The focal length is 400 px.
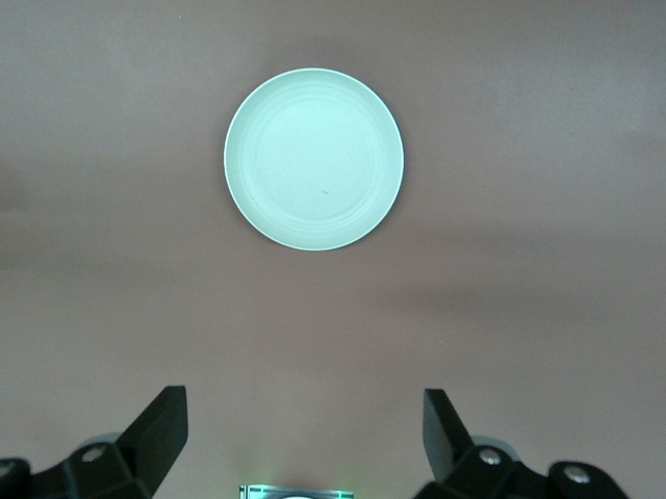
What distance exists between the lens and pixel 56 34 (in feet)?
1.592

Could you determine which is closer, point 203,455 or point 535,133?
point 535,133

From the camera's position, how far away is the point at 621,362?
594 millimetres

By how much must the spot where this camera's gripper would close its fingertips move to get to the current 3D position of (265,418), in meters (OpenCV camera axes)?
(-0.098, 0.203, 0.464)

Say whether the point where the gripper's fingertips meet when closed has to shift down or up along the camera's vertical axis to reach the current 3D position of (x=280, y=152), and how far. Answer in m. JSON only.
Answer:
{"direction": "up", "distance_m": 0.187}

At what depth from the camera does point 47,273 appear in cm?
56.7

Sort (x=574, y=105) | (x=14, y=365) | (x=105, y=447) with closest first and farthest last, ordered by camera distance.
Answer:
(x=105, y=447), (x=574, y=105), (x=14, y=365)

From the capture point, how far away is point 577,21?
48.1 cm

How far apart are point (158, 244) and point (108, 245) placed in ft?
0.231

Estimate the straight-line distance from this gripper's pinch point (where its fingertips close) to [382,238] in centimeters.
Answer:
40.2

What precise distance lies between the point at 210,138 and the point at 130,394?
1.351ft

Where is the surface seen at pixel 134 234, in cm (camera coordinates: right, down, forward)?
(-27.7, -2.3, 55.2)

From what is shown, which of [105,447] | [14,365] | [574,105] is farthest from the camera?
[14,365]

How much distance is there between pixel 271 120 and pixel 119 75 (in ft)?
0.645

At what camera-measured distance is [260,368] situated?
0.605 meters

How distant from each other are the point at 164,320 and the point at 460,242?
437 millimetres

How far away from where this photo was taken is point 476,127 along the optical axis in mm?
514

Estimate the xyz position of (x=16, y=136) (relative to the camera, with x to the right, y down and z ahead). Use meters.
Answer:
(-0.414, -0.149, 0.517)

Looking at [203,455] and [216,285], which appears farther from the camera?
[203,455]

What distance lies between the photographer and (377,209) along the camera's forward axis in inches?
20.70

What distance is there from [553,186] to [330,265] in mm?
317

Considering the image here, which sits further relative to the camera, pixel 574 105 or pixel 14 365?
pixel 14 365

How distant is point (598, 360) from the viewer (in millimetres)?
594

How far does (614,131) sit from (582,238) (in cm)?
14.3

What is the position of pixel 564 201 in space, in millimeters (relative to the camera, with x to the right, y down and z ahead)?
(307, -67, 537)

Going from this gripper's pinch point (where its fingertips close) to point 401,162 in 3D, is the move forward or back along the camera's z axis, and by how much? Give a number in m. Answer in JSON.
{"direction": "forward", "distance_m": 0.341}

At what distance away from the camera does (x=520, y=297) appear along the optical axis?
572 mm
